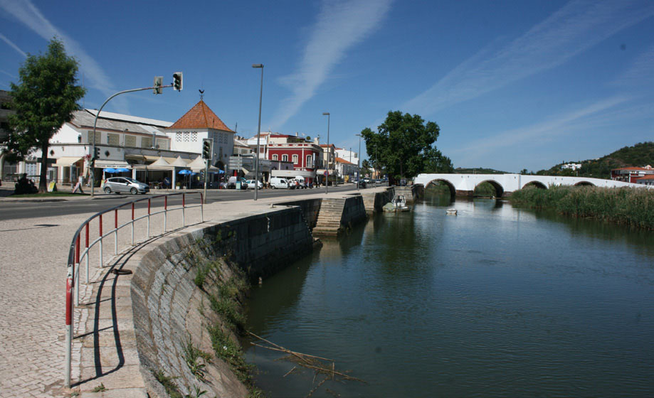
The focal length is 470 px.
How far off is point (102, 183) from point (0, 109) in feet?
30.4

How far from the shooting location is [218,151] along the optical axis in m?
57.1

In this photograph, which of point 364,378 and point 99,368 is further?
point 364,378

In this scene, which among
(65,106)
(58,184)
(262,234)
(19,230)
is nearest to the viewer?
(19,230)

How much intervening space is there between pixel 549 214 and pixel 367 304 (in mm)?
39376

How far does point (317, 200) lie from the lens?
2755 cm

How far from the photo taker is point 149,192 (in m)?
37.2

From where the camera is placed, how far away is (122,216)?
15227mm

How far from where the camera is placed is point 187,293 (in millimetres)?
8586

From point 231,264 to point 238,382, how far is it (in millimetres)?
5450

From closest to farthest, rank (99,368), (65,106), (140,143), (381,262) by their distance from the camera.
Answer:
(99,368) < (381,262) < (65,106) < (140,143)

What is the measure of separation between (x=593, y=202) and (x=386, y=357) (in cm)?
3909

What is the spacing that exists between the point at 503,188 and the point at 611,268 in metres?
60.1

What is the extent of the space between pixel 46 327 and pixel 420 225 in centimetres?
3116

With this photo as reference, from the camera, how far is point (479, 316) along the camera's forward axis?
12.1m

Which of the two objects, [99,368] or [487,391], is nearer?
[99,368]

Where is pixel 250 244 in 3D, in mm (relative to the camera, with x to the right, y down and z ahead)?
(-2372, 1408, 14508)

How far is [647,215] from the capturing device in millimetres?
34094

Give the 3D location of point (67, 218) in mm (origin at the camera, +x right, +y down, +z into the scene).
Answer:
(-8467, 638, 15180)

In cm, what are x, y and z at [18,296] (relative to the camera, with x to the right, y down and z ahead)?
(-397, 125, 598)

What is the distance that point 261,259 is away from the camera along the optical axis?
15.2m

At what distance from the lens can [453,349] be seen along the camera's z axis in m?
9.92
